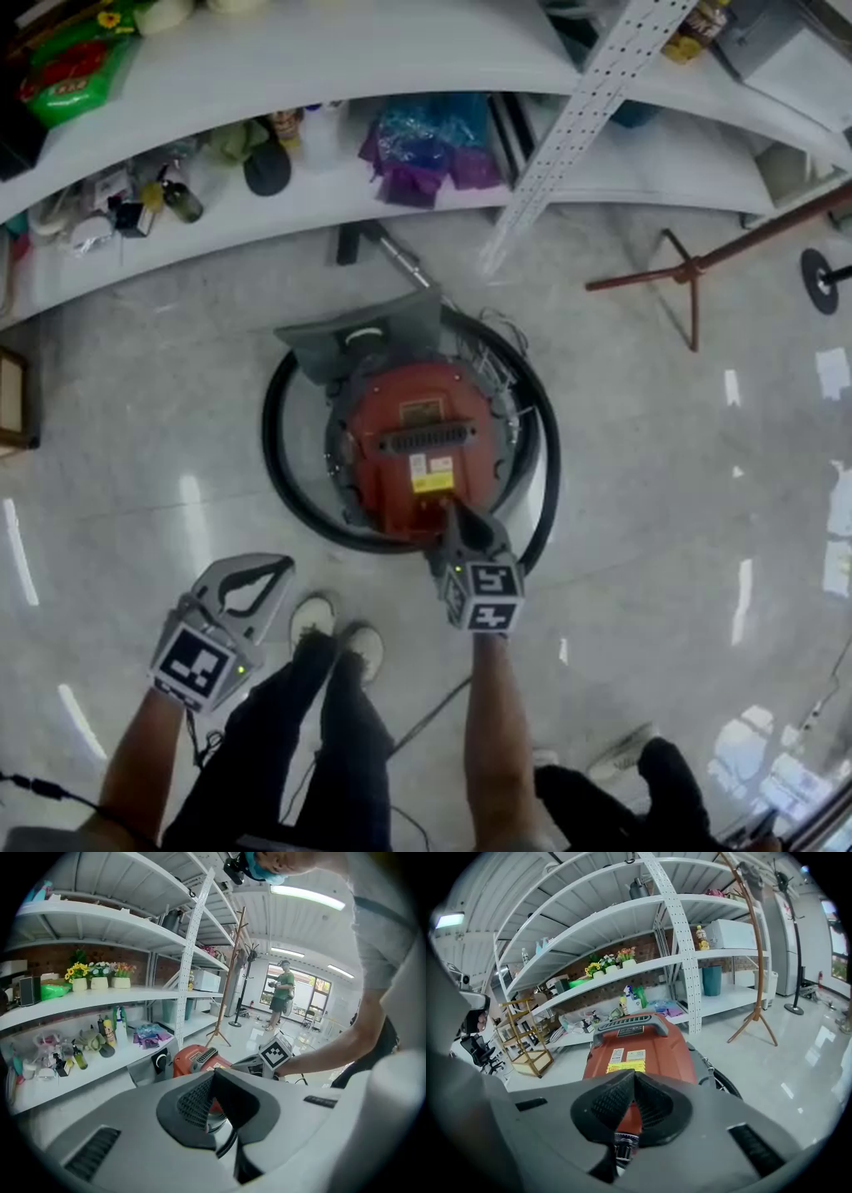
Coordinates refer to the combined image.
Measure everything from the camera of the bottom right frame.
Prompt: Give an estimate of the distance between the spot at (642, 966) and the vacuum cleaner located at (637, 1046). Use inches. No need to be exact.
Response: 22 inches

Prompt: The spot at (659, 974) from the spot at (642, 1056), distance, in inches? No need to be exact.
Response: 49 inches

Prompt: Depth estimate for the vacuum cleaner located at (637, 1046), please. Use inches. No need to be exact.
Response: 7 inches

Prompt: What's the depth to the spot at (659, 974), in inches? No need to be exact.
Response: 46 inches

Prompt: What's the depth to the spot at (649, 931), in inches? No need to be exact.
Response: 35 inches

Prompt: Is the camera closer to the spot at (588, 969) than to the spot at (642, 966)?
Response: No

